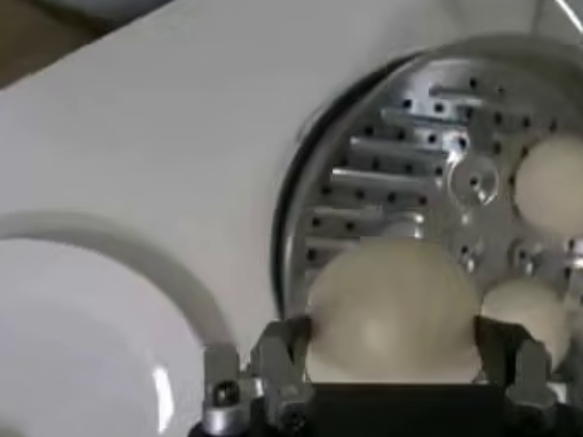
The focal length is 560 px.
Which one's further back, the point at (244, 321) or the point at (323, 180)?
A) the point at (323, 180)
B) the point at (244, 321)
B
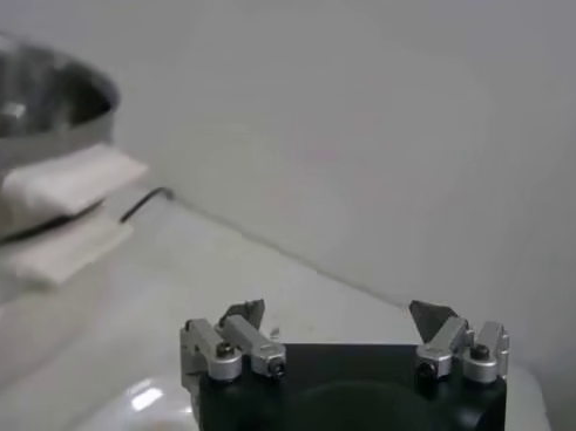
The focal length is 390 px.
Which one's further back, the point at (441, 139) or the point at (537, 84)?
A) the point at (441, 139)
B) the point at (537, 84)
A
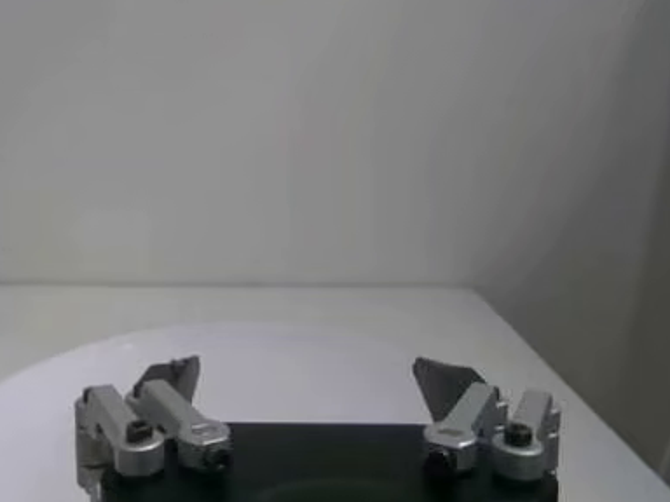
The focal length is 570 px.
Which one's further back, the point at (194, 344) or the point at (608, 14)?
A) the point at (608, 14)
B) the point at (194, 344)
A
